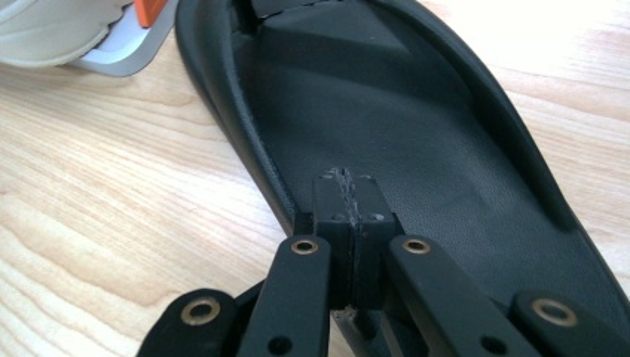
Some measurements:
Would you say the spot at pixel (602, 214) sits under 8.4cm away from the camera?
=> No.
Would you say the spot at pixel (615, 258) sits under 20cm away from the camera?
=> Yes.
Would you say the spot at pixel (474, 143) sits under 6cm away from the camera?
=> No.
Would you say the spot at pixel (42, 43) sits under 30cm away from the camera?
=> Yes.
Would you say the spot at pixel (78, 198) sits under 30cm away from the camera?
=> Yes.
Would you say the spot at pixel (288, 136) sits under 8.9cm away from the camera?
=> No.
